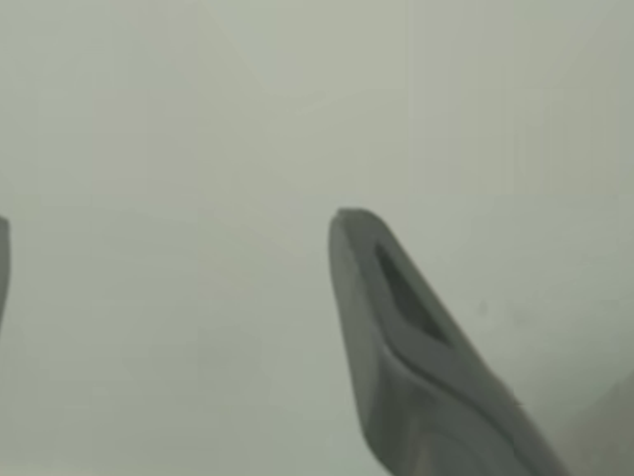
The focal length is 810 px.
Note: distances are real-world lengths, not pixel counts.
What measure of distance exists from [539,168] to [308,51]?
0.488 ft

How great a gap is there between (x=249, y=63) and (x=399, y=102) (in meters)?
0.09

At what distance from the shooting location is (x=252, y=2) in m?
0.44

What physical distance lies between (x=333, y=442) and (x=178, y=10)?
313mm

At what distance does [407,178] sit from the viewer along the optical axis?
0.48 meters

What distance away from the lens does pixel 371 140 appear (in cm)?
47.2

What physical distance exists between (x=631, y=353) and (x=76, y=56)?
0.39m

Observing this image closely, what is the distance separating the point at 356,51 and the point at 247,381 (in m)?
0.23

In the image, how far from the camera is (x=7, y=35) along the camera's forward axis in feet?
1.45

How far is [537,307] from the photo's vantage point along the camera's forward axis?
52.1 cm

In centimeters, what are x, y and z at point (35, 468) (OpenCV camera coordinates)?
(-21.4, 17.6, 58.8)

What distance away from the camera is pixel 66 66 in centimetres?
45.0

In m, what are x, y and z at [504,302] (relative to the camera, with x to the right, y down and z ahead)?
(0.114, 0.039, 0.520)

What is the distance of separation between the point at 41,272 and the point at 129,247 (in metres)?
0.06

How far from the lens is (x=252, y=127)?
46.8 centimetres

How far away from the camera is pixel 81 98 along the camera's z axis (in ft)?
1.50

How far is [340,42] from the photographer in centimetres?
44.6

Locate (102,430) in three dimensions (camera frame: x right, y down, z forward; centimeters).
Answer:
(-15.6, 14.0, 57.1)
